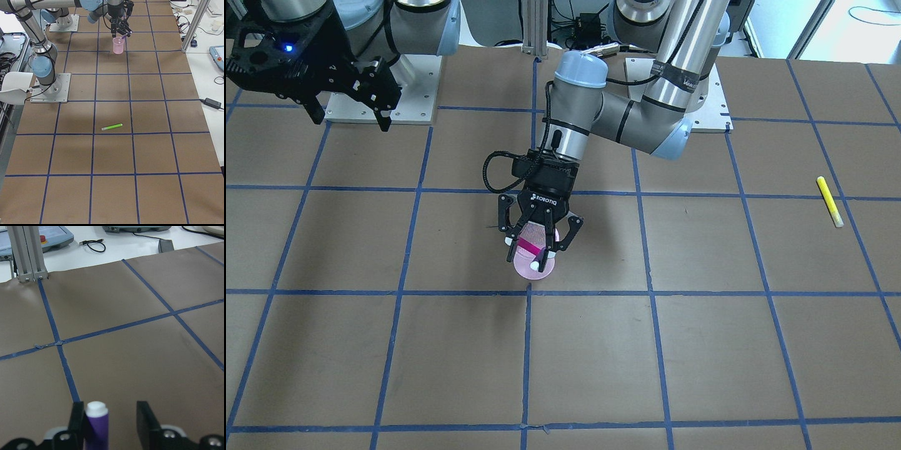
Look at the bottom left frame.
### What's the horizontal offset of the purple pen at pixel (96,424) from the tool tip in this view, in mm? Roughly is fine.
10 mm left

